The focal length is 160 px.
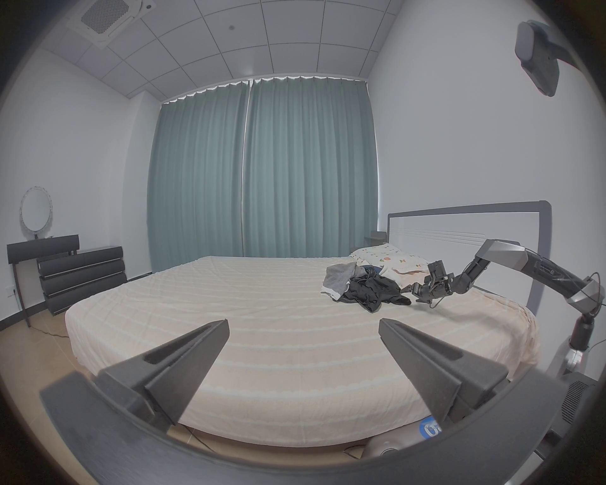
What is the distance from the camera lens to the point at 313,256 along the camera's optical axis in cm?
201.5

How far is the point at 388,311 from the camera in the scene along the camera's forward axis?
0.574 meters

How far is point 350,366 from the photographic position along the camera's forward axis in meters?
0.329

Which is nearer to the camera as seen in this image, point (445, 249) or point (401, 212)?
point (445, 249)

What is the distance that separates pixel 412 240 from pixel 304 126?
182.6 cm

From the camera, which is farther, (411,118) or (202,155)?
(202,155)

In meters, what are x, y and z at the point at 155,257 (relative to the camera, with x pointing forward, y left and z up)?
(1.996, 2.261, -0.231)

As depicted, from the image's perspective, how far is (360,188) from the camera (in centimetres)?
193.3

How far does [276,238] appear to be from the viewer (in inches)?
78.31

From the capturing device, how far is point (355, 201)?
1957 mm

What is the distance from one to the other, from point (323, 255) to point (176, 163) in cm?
244.0

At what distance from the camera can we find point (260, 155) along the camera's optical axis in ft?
6.112

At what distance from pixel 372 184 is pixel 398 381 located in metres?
2.073

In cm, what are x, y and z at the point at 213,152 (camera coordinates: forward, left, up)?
(183.9, 118.3, 120.0)

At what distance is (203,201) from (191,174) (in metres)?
0.441

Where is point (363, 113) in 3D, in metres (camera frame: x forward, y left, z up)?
(1.789, -0.824, 1.751)

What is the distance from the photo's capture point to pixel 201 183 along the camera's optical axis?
1.886 m

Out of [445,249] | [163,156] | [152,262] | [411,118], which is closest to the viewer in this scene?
[445,249]

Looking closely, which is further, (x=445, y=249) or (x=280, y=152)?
(x=280, y=152)

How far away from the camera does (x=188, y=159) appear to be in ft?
6.040

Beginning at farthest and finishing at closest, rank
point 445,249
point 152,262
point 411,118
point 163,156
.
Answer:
1. point 152,262
2. point 163,156
3. point 411,118
4. point 445,249

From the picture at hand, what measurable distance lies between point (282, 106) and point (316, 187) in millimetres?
1231

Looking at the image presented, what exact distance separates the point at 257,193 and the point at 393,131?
170.1cm
